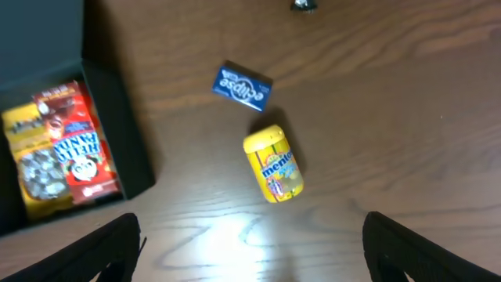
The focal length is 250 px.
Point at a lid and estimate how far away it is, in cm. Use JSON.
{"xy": [270, 135], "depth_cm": 31.9}
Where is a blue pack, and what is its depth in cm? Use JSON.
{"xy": [236, 86], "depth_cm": 34.7}
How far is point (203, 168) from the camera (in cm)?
38.3
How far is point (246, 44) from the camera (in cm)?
36.5
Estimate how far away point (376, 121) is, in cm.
36.2
